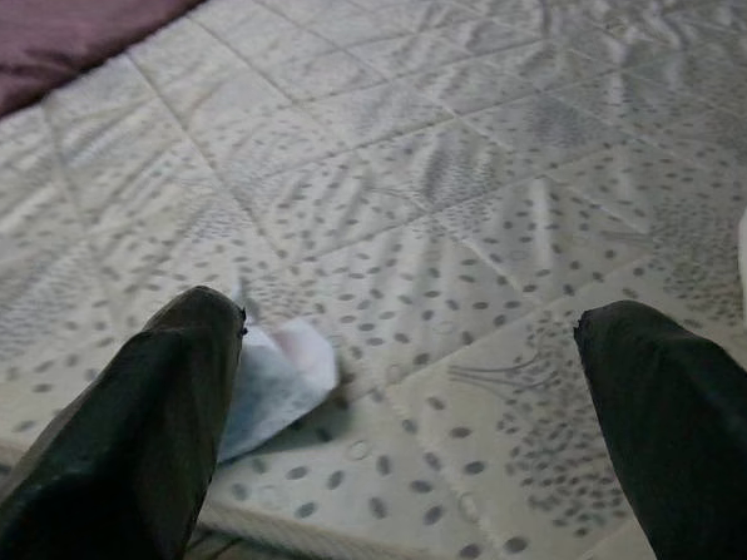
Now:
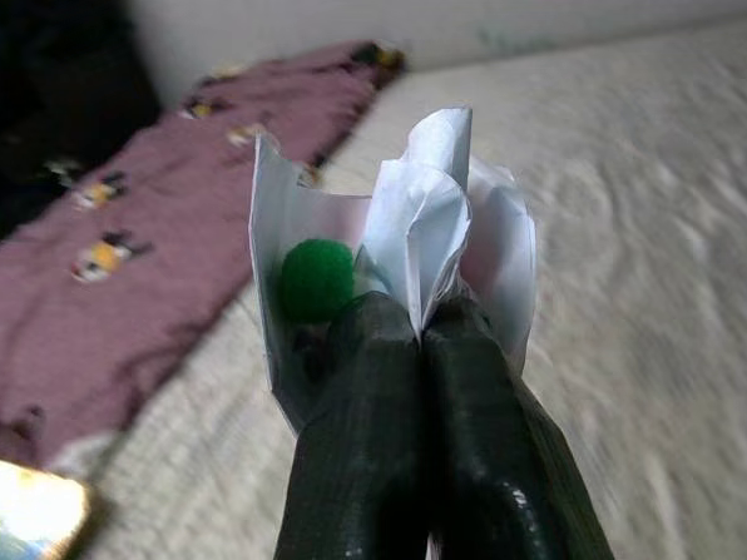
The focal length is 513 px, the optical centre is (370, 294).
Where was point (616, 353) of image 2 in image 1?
[519, 115]
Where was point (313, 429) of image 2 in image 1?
on the gripper
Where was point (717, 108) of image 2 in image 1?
out of view
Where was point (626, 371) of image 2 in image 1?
[526, 127]
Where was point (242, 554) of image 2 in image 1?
[86, 235]
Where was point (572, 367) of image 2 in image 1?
[474, 121]
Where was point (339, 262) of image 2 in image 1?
moved
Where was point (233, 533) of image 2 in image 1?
[79, 219]
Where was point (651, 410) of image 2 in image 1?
[543, 153]
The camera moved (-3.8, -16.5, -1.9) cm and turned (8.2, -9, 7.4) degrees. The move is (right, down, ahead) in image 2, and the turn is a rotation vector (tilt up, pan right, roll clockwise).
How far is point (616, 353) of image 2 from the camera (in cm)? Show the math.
In image 1: (519, 115)
Lens distortion: small
Corrected for the turn = (519, 115) rotated by (-8.2, 9, -7.4) degrees = (582, 164)
Disparity in y = 164 - 353 = -189 px
Pixels from centre = 164 - 294 = -130 px
Depth = (focal length * move down - pixels from centre * move ahead) / disparity = (513 * (-16.5) - (-130) * (-1.9)) / (-189) = (-8464.5 - 247) / (-189) = -8711.5 / (-189) = 46.1 cm
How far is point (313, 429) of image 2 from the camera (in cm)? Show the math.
In image 1: it moves with the camera, so can't triangulate
Depth by eye ≈ 6.4 cm
